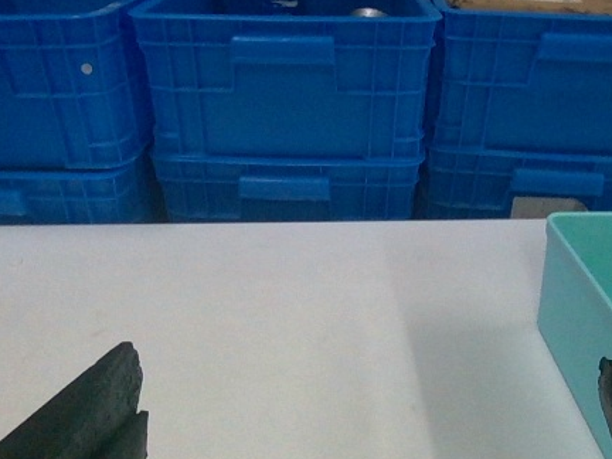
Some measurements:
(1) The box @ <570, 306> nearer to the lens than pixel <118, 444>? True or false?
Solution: false
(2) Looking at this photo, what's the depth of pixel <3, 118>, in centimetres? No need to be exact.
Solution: approx. 59 centimetres
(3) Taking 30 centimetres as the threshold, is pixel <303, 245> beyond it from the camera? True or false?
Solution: true
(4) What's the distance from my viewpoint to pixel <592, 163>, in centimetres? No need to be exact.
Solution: approx. 66 centimetres
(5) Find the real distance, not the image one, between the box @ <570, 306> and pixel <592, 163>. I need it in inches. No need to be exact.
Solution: approx. 13 inches
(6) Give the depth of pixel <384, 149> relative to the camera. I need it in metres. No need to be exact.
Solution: approx. 0.64 metres
